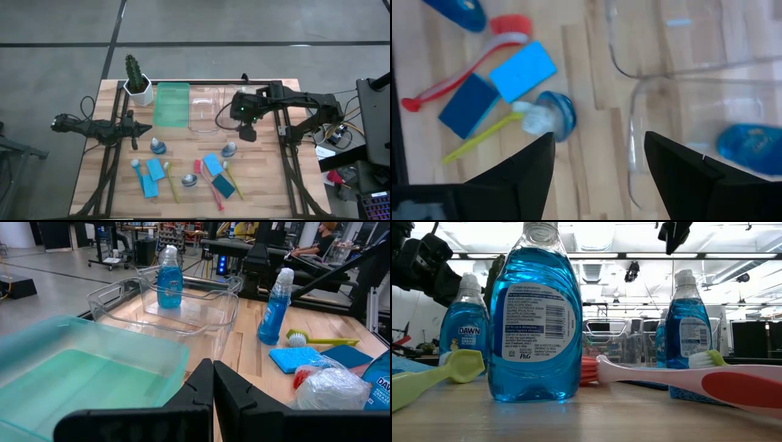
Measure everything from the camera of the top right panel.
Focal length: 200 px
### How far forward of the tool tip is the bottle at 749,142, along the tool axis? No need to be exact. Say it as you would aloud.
One hundred forty-nine millimetres

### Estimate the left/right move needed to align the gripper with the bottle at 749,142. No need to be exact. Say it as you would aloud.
Right: two hundred twenty-one millimetres

